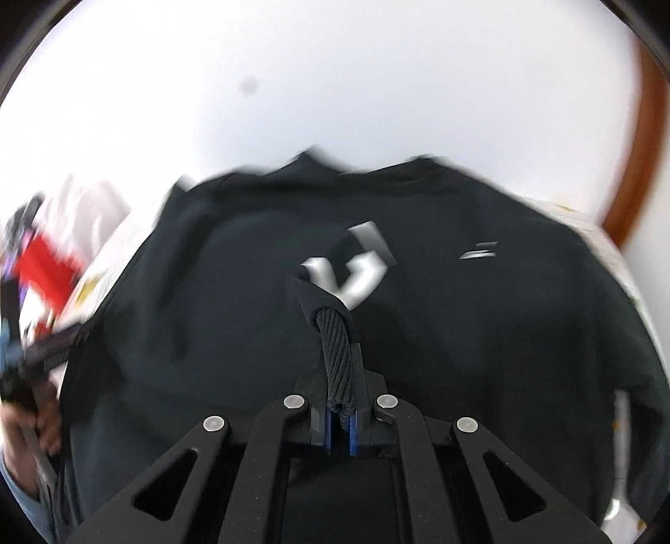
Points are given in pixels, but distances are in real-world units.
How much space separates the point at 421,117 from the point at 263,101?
8.10 inches

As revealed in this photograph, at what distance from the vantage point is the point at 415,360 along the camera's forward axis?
176mm

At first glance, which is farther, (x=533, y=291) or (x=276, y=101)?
(x=276, y=101)

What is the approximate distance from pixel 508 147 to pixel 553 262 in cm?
16.9

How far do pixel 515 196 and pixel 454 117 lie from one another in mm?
154

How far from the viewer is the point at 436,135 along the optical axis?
27.2 cm

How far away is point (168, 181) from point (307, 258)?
0.360 metres

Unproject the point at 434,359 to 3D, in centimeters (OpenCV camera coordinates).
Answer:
(7.1, 5.3, 17.5)

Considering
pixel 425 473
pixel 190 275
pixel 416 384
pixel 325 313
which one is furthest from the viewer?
pixel 190 275

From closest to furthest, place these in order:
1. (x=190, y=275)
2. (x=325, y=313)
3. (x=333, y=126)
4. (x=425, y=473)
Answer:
(x=425, y=473)
(x=325, y=313)
(x=190, y=275)
(x=333, y=126)

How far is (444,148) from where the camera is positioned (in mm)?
282

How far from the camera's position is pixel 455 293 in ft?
0.681

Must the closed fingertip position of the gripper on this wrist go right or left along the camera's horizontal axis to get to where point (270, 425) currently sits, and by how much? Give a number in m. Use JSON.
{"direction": "left", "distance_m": 0.021}

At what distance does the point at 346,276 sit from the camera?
0.756 feet

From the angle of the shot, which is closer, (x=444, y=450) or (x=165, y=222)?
(x=444, y=450)

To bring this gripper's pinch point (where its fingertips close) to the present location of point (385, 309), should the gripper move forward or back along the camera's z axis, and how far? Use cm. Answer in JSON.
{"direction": "forward", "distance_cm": 7.8}

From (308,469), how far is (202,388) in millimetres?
104

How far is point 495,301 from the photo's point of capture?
19.6 cm

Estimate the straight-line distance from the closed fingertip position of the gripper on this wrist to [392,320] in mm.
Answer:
83

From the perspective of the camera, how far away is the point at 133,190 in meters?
0.397

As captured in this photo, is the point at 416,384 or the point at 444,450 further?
the point at 416,384

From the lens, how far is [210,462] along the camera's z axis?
48 mm

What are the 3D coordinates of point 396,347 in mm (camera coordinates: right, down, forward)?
(43, 45, 184)

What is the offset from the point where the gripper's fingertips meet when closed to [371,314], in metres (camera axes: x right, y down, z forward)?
(0.026, -0.014, 0.075)

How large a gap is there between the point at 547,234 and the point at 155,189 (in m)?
0.657

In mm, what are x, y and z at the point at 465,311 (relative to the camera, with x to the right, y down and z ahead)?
(106, 20, 195)

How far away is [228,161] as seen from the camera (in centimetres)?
34.3
